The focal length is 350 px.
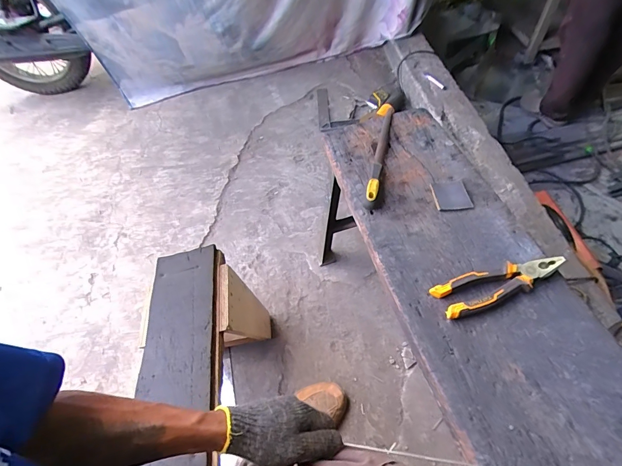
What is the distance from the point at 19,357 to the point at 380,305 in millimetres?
786

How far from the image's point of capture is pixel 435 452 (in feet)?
2.444

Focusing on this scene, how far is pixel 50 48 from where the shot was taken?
1346 mm

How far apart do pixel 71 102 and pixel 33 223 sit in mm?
604

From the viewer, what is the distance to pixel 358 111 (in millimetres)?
1460

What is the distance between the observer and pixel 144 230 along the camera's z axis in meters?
1.192

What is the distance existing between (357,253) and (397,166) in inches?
16.02

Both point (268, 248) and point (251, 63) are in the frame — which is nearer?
point (268, 248)

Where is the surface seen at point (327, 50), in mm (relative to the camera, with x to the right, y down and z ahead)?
(81, -870, 1652)

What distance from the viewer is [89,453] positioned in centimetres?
33.7

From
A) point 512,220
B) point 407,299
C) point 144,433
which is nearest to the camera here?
point 144,433

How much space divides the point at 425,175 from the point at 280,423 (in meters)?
0.491

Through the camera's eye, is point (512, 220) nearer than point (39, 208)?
Yes

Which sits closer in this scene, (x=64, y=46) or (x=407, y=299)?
(x=407, y=299)

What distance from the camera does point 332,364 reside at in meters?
0.879

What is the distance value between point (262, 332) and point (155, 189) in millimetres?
755

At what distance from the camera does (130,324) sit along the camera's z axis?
0.992 meters

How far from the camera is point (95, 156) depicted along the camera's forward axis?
1.428 m

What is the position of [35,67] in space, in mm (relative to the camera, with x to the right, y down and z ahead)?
(-1232, -740, 1552)

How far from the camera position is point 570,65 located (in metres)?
1.421

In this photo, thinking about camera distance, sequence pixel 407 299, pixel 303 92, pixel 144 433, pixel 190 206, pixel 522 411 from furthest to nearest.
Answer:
pixel 303 92 → pixel 190 206 → pixel 407 299 → pixel 522 411 → pixel 144 433

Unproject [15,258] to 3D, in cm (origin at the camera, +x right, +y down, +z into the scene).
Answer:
(-100.9, 8.8, 118.9)

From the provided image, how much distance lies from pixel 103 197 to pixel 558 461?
1442 mm
